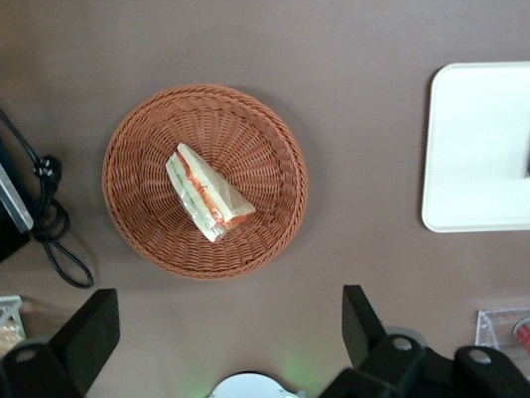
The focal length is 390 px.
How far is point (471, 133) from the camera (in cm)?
58.6
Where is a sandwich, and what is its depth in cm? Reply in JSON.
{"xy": [216, 208], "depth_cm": 49.5}
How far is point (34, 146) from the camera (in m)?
0.586
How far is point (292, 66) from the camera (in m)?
0.559
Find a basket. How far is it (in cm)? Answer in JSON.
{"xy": [239, 135], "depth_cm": 57.1}
